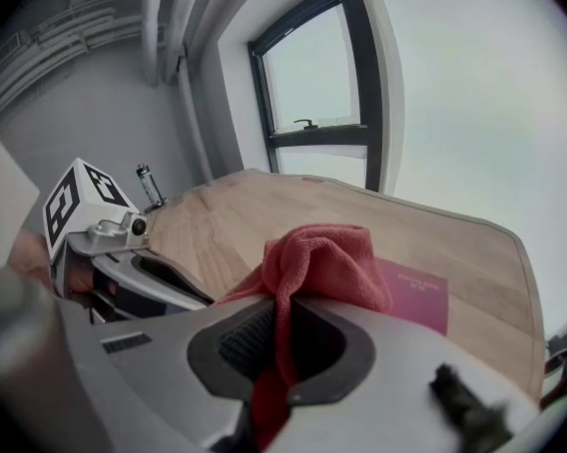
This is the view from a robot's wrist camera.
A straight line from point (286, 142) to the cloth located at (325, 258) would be 1.238 meters long.
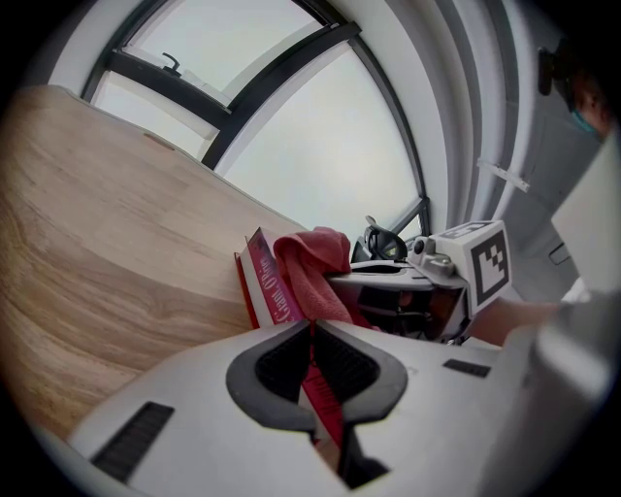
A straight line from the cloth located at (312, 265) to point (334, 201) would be 1.024 meters long.
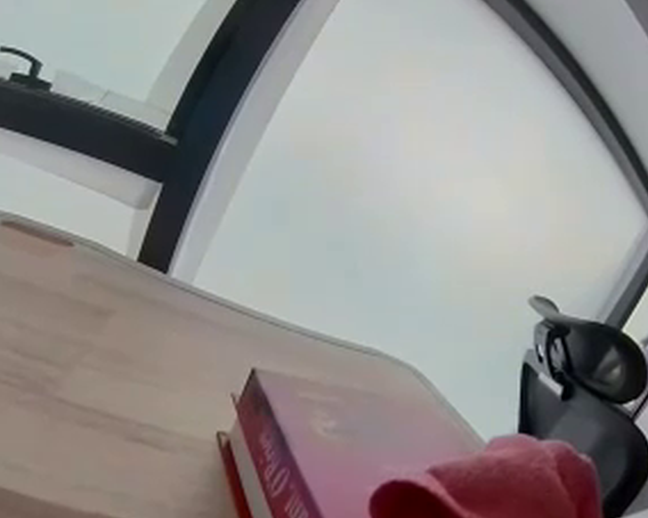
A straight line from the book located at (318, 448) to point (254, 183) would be 0.846 meters long.
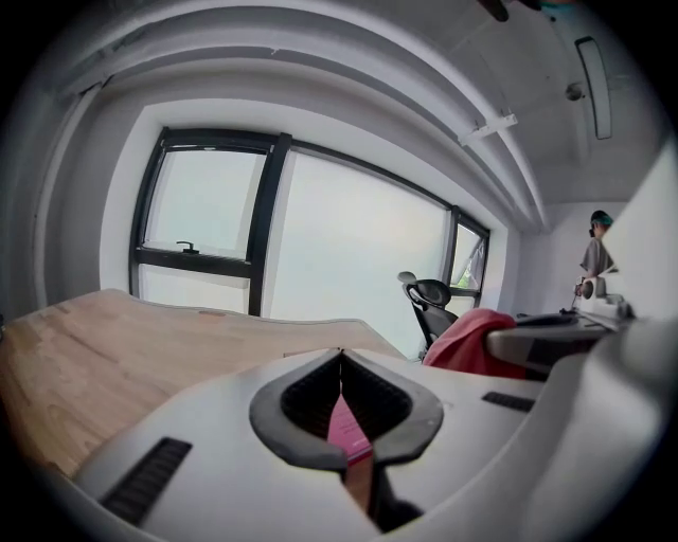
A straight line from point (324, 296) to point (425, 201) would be 1.244 meters long.
